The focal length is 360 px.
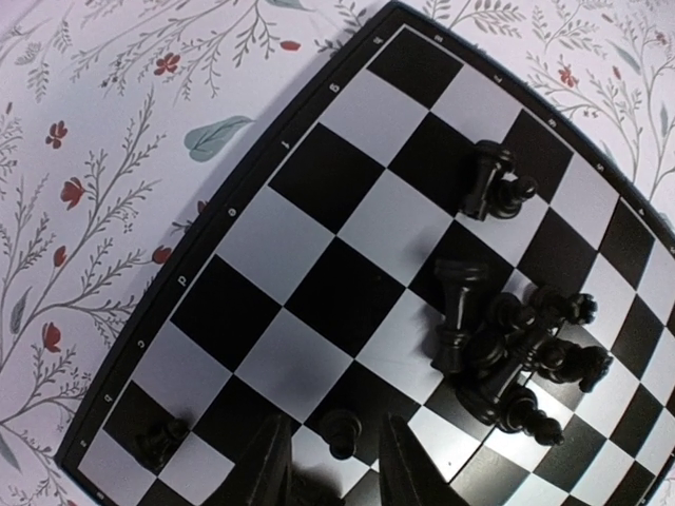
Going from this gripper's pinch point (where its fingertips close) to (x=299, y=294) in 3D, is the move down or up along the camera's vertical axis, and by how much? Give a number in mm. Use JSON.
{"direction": "up", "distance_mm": 35}

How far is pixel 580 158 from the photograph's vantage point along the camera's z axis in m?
0.133

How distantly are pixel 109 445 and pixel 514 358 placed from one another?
0.166 m

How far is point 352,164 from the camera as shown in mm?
131

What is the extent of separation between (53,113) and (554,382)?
28.3 cm

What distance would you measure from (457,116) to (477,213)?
43 mm

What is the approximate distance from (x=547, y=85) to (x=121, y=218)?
0.730 ft

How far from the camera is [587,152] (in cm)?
13.3

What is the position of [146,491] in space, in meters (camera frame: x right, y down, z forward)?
(-0.082, 0.106, 0.117)

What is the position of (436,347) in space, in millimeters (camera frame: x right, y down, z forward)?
(37, 36, 124)

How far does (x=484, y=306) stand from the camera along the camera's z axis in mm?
125

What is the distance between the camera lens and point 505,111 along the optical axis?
0.440 ft

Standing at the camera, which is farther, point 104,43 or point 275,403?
point 104,43

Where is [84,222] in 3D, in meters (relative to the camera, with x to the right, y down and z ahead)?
(-0.121, -0.012, 0.146)

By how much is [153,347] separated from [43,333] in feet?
0.267

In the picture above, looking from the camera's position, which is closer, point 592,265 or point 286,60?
point 592,265

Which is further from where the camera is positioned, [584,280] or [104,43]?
[104,43]

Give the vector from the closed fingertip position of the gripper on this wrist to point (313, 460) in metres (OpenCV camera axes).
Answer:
(-0.008, 0.028, 0.026)

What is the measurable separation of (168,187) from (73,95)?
0.093m

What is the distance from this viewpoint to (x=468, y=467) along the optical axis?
119 millimetres

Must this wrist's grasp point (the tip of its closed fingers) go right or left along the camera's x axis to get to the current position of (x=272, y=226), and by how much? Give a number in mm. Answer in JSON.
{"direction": "left", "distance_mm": 23}

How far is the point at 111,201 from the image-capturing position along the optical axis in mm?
147

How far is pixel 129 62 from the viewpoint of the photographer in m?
0.154

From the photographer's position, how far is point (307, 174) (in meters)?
0.130

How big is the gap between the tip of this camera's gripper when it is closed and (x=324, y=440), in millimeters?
31
